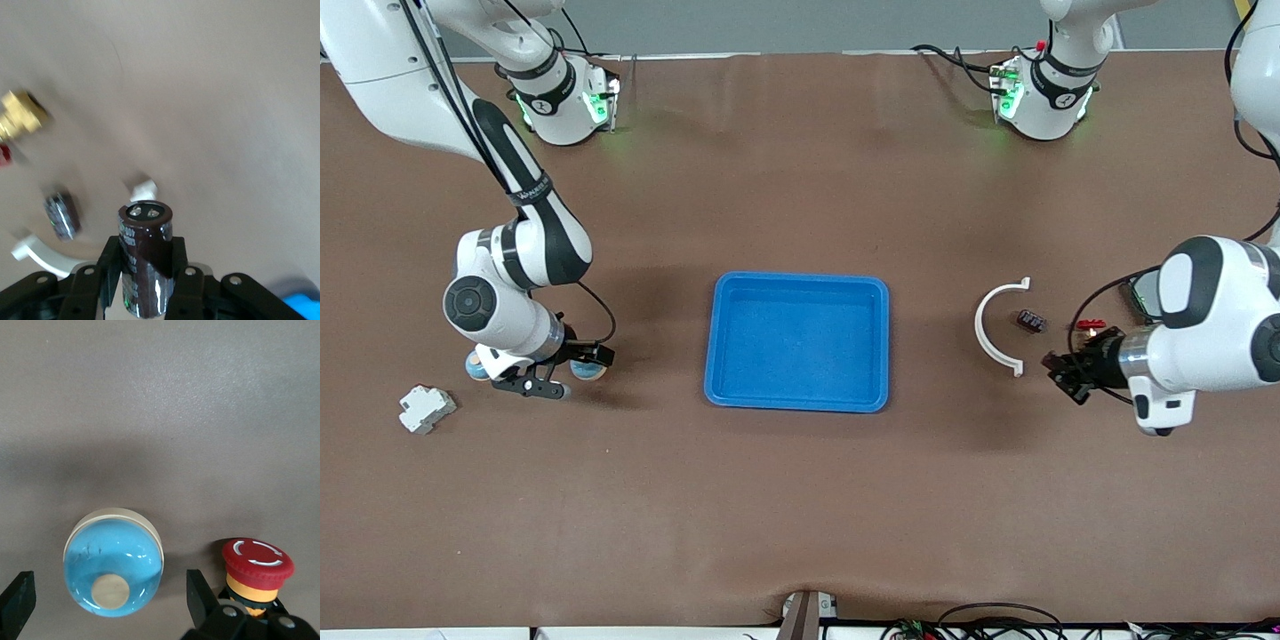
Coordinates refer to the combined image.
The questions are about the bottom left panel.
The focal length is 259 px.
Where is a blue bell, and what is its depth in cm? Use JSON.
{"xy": [114, 561], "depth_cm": 13.8}
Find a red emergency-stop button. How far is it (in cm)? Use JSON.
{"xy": [256, 570], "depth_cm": 13.9}
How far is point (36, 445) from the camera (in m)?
0.161
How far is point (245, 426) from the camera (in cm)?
15.6
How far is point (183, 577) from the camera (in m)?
0.178
